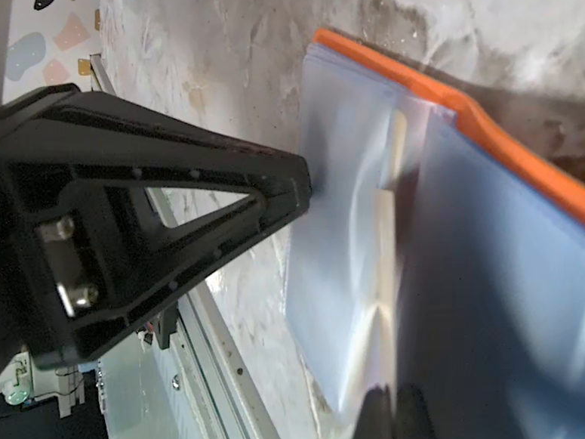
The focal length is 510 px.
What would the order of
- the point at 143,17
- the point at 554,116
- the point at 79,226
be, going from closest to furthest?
the point at 554,116 < the point at 79,226 < the point at 143,17

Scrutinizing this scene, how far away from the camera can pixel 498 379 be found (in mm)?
95

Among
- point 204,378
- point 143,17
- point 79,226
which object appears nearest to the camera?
point 79,226

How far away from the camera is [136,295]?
0.169m

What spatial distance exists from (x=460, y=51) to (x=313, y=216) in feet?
0.254

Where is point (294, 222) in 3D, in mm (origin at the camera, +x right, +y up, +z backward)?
(2, 0, -185)

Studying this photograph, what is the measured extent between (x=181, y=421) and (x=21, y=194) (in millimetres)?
300

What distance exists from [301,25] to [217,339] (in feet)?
0.667

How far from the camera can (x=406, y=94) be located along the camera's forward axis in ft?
0.403

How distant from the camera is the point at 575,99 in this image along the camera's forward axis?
0.087 meters

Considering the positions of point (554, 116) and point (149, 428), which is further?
point (149, 428)

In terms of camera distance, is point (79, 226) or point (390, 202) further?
point (79, 226)

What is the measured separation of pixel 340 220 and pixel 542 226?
80 millimetres

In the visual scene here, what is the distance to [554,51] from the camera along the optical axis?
89 millimetres

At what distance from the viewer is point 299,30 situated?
0.182 m

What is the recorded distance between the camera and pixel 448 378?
111 mm

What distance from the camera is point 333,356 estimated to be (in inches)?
6.51

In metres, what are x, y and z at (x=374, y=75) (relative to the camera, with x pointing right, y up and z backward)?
(0.023, 0.037, -0.135)

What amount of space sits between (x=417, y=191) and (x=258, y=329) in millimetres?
159

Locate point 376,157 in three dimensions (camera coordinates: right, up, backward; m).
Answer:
(0.023, 0.016, -0.135)

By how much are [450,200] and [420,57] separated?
0.130 ft

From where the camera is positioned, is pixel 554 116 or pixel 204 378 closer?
pixel 554 116

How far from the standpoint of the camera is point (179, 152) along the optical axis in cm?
15.5
